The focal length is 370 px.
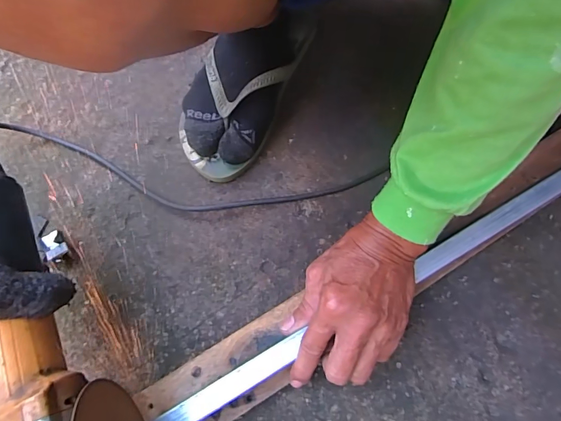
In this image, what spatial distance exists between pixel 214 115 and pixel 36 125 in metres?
0.227

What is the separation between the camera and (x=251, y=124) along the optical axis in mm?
412

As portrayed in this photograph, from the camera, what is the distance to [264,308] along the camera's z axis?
0.375m

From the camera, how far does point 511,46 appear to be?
185 mm

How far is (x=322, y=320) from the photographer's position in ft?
0.971

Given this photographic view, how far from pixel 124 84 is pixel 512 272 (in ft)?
1.656

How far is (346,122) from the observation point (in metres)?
0.436

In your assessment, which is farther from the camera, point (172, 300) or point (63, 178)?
point (63, 178)

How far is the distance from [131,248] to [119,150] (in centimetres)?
12.2

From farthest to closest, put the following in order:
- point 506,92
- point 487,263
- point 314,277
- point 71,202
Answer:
point 71,202
point 487,263
point 314,277
point 506,92

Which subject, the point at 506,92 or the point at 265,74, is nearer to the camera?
the point at 506,92

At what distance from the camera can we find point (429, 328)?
35.5 cm

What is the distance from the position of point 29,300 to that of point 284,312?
0.641 feet

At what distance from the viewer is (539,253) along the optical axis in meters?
0.367

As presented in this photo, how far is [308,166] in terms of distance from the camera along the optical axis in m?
0.426

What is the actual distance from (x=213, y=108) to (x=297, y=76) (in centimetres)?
12.2

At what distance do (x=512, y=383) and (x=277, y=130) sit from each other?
354 mm

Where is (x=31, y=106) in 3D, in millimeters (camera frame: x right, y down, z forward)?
(-304, -130, 480)

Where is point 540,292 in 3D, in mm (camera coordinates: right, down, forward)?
(261, 81, 352)

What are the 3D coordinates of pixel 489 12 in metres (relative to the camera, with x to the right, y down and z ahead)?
(0.118, -0.112, 0.191)

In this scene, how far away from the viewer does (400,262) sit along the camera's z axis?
0.309 meters

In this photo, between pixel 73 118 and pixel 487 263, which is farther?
pixel 73 118

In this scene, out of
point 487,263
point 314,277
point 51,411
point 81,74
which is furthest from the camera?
point 81,74
